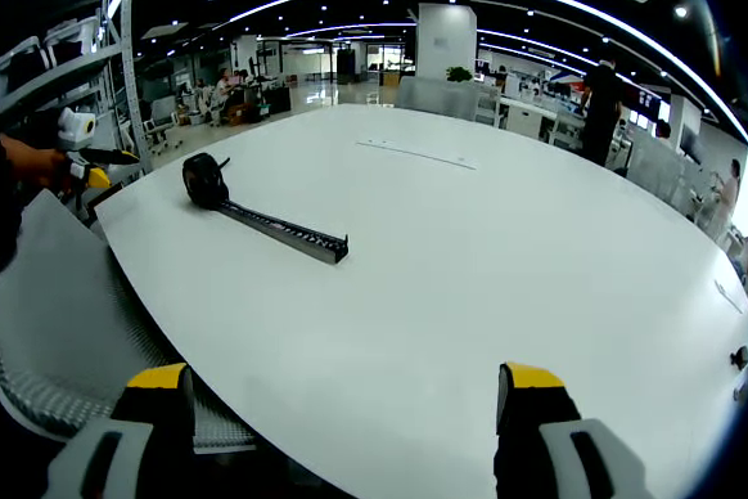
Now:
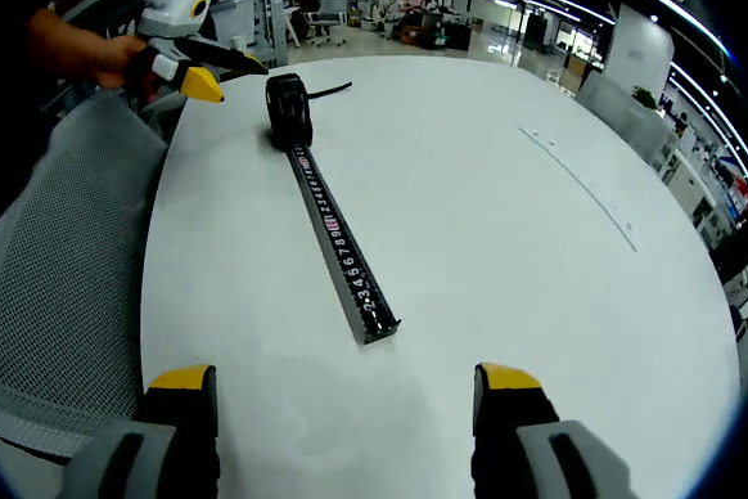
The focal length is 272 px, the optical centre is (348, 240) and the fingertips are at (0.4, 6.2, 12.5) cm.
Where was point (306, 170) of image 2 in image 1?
[239, 212]
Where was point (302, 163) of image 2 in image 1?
[234, 210]
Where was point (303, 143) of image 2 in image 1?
[225, 199]
